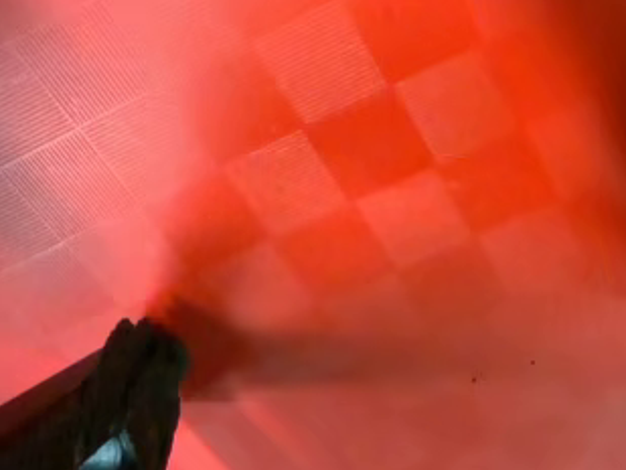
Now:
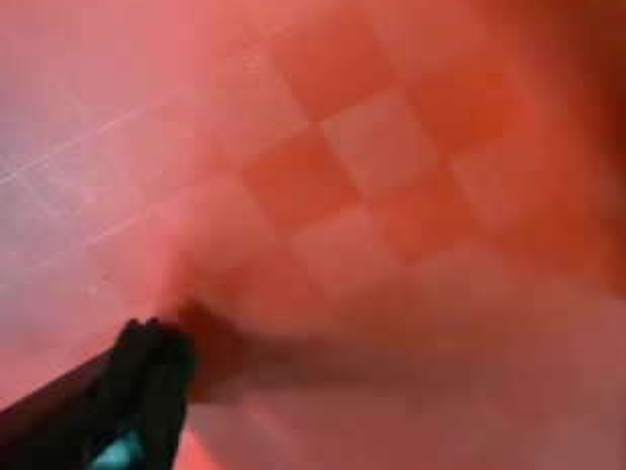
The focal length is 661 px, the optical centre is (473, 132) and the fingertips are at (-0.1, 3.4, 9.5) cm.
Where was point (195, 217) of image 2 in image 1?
[260, 178]
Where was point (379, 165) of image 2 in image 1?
[455, 128]
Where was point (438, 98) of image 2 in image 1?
[522, 59]
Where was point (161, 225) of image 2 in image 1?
[224, 185]
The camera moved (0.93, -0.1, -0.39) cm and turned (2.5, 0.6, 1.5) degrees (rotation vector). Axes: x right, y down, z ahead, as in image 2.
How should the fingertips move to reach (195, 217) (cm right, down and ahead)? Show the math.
In image 1: (260, 178)
Lens distortion: small
With the camera's turn undone = (260, 178) rotated by (-2.5, -0.6, -1.5) degrees = (253, 213)
Shift in x = 253 - 195 = 58 px
Pixels from centre = 253 - 473 = -220 px
Depth = (focal length × move right - pixels from centre × move ahead) / shift = (661 × 0.93 - (-220) × (-0.39)) / 58 = (614.73 - 85.8) / 58 = 528.93 / 58 = 9.1 cm
Right of the camera = (x - centre x) × depth / focal length = (195 - 473) × 9.1 / 661 = -3.8 cm
Down from the camera = (y - centre y) × depth / focal length = (217 - 132) × 9.1 / 661 = 1.2 cm
From the fingertips = (right, down, depth) - fingertips = (-3.8, 1.2, 9.1) - (-0.1, 3.4, 9.5) = (-3.7, -2.2, -0.4) cm
Between the fingers? no
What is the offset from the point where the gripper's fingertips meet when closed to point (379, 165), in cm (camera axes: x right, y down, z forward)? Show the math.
In image 1: (455, 128)
Lens distortion: small
With the camera's turn undone = (455, 128) rotated by (-2.5, -0.6, -1.5) degrees = (448, 157)
Shift in x = 448 - 379 = 69 px
Pixels from centre = 448 - 473 = -25 px
Depth = (focal length × move right - pixels from centre × move ahead) / shift = (661 × 0.93 - (-25) × (-0.39)) / 69 = (614.73 - 9.75) / 69 = 604.98 / 69 = 8.8 cm
Right of the camera = (x - centre x) × depth / focal length = (379 - 473) × 8.8 / 661 = -1.3 cm
Down from the camera = (y - centre y) × depth / focal length = (165 - 132) × 8.8 / 661 = 0.4 cm
From the fingertips = (right, down, depth) - fingertips = (-1.3, 0.4, 8.8) - (-0.1, 3.4, 9.5) = (-1.2, -3.0, -0.7) cm
Between the fingers? no
